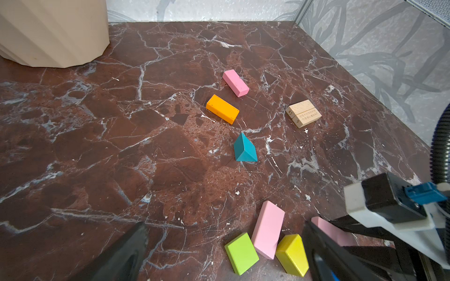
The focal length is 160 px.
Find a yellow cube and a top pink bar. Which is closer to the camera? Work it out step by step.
Yellow cube: at (291, 255), depth ≈ 18.9 cm
Top pink bar: at (232, 78), depth ≈ 34.0 cm
Depths: 18.9 < 34.0
Closer to the camera: yellow cube
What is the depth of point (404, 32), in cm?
48.9
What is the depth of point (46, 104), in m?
0.22
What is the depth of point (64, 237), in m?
0.16
